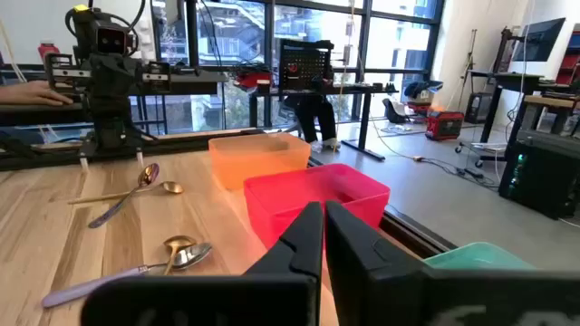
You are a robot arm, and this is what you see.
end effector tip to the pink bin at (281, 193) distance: 35.3 cm.
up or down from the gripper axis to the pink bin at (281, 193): Down.
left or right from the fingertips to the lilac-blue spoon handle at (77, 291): Left.
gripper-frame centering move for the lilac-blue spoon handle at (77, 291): Left by 23.5 cm; down by 17.3 cm.
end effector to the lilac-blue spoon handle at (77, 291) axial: 13.9 cm.
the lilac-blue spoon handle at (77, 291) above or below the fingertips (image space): Below.
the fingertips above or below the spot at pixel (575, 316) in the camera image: Above.
